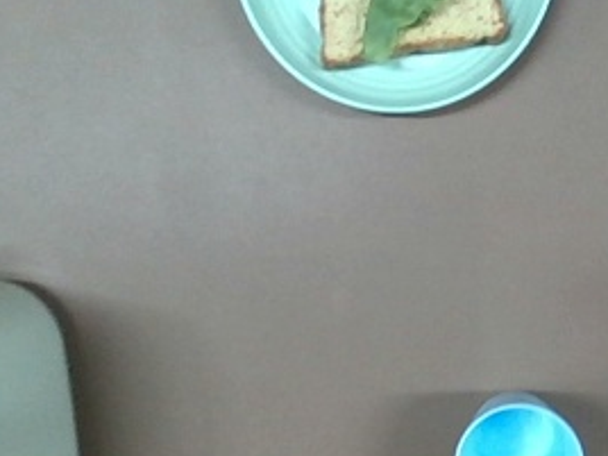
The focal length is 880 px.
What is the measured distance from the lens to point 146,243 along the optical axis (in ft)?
2.010

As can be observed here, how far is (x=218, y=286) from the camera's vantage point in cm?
60.6

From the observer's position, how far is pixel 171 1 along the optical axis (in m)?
0.603

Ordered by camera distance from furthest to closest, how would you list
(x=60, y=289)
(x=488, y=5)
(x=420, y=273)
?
(x=60, y=289) > (x=420, y=273) > (x=488, y=5)

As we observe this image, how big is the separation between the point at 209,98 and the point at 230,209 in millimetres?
72

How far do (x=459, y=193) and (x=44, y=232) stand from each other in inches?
10.88

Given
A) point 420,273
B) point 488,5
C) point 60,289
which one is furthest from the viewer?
point 60,289

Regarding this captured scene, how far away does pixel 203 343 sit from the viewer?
60.9 centimetres

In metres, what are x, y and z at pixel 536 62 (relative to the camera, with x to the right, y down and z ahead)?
(0.150, -0.107, 0.567)

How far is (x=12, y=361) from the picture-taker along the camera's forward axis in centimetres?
54.0

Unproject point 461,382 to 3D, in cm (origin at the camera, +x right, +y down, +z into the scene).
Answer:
(10.6, 10.4, 58.2)

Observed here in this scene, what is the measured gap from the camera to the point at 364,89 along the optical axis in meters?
0.572

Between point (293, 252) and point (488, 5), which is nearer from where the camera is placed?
point (488, 5)

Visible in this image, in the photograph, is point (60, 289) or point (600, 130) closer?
point (600, 130)

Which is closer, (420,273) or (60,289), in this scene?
(420,273)

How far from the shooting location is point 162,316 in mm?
613

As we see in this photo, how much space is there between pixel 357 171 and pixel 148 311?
6.68 inches

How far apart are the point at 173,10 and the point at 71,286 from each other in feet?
0.634

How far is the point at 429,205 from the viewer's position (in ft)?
1.907

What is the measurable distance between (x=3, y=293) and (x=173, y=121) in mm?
152

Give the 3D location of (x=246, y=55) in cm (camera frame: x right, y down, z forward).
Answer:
(-3.4, -10.9, 59.7)

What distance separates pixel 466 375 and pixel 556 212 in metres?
0.125

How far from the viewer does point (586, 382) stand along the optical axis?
0.568 meters
